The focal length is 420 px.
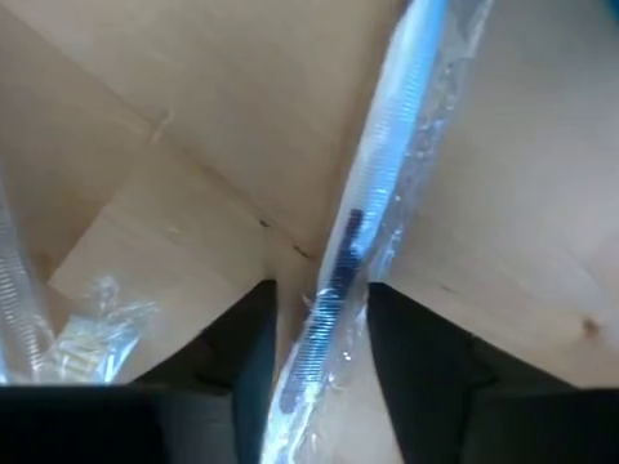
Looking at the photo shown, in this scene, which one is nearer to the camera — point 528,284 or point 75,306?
point 75,306

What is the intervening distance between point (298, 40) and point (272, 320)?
6.0 centimetres

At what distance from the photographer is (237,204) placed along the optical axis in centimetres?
9.8

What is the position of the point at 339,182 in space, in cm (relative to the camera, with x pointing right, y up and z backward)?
(0.7, 1.2, -10.2)

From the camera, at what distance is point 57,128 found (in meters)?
0.085

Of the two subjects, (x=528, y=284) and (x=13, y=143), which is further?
(x=528, y=284)

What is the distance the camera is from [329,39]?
9.0cm

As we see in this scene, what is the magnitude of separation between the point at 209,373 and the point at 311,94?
0.063 meters

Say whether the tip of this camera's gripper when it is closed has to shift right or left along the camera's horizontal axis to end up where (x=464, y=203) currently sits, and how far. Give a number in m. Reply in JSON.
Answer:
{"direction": "right", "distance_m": 0.035}

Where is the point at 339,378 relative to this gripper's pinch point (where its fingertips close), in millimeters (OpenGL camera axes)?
(4, -24, -11)

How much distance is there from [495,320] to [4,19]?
14.0 centimetres

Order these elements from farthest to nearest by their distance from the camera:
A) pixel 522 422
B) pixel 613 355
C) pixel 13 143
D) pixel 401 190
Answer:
pixel 613 355
pixel 401 190
pixel 13 143
pixel 522 422

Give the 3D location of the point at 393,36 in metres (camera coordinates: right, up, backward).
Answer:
(0.018, 0.043, -0.093)

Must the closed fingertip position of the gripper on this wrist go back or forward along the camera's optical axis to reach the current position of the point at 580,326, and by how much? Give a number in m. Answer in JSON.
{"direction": "forward", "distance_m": 0.022}

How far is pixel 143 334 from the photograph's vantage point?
4.04 inches

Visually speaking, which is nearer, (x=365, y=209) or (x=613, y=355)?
(x=365, y=209)

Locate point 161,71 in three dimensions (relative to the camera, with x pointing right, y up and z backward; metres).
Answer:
(-0.031, 0.034, -0.086)

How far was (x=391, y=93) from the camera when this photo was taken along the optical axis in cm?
9.6

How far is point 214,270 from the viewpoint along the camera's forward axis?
10.3 centimetres

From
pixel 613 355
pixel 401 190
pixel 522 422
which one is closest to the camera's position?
pixel 522 422

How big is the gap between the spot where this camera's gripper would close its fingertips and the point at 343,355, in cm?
1.9

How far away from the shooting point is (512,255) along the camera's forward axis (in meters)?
0.118

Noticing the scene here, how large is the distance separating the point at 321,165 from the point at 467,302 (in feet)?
0.193

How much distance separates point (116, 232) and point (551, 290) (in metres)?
0.120

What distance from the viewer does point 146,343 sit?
4.07 inches

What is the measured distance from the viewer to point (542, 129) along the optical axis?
10.7 centimetres

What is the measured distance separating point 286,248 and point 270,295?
0.047 ft
